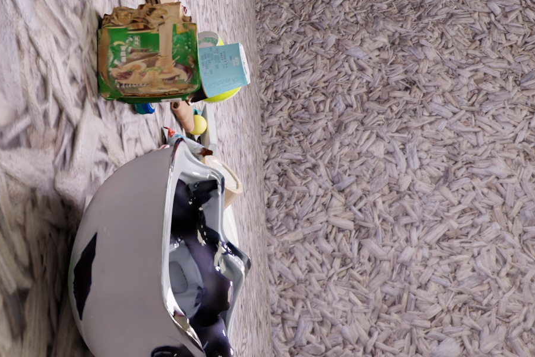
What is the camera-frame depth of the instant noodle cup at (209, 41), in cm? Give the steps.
Edge pixels: (213, 31), (219, 102)
True size across the line of sight ≈ 14.9 cm
Size in the image = sqrt((219 - 213)^2 + (102 - 31)^2) = 71 px
Focal length ≈ 540 px
Distance = focal length * true size / size in the image = 540 * 14.9 / 71 = 113.3 cm
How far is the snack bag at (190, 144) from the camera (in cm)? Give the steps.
Edge pixels: (162, 128), (213, 153)
True size across the line of sight ≈ 9.3 cm
Size in the image = sqrt((213 - 162)^2 + (153 - 128)^2) = 57 px
Distance = focal length * true size / size in the image = 540 * 9.3 / 57 = 88.1 cm
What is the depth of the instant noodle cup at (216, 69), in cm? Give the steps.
Edge pixels: (241, 44), (192, 101)
True size across the line of sight ≈ 14.2 cm
Size in the image = sqrt((241 - 192)^2 + (101 - 44)^2) = 75 px
Distance = focal length * true size / size in the image = 540 * 14.2 / 75 = 102.2 cm
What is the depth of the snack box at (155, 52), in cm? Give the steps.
Edge pixels: (97, 54), (197, 54)
True size across the line of sight ≈ 12.6 cm
Size in the image = 197 - 97 = 100 px
Distance = focal length * true size / size in the image = 540 * 12.6 / 100 = 68.0 cm
